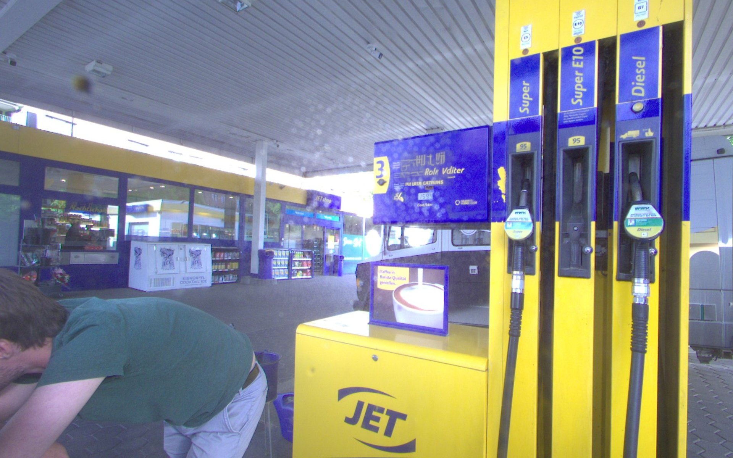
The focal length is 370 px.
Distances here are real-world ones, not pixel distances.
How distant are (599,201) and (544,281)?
4014 mm

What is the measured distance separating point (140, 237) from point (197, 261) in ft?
5.16

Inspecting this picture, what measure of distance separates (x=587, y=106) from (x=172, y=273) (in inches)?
417

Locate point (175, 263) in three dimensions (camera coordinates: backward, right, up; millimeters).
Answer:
(-9923, -5071, -691)

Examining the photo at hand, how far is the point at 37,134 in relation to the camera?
820cm

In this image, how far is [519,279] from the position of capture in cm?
498

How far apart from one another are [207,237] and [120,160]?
137 inches

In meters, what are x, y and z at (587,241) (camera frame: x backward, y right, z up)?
(-1.14, 0.67, -0.01)

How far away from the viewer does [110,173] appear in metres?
9.47

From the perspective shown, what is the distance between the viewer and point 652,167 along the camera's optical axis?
1152 millimetres

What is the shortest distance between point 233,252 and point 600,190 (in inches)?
469

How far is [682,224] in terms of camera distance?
1.06 metres

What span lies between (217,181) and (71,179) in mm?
4010

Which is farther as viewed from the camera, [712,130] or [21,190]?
[21,190]

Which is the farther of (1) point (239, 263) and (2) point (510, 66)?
(1) point (239, 263)

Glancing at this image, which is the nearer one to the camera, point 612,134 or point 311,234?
point 612,134

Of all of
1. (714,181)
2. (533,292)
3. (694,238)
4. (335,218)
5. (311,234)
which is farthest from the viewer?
(311,234)

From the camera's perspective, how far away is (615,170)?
3.67ft

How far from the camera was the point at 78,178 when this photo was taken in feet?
35.3

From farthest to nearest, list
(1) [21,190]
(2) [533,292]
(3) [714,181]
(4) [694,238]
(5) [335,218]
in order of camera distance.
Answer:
(5) [335,218] → (1) [21,190] → (2) [533,292] → (3) [714,181] → (4) [694,238]

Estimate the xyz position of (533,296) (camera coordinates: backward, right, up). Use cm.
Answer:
(-490, 217, -76)

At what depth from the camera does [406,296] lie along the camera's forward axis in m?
5.95

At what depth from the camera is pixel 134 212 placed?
10.6 metres
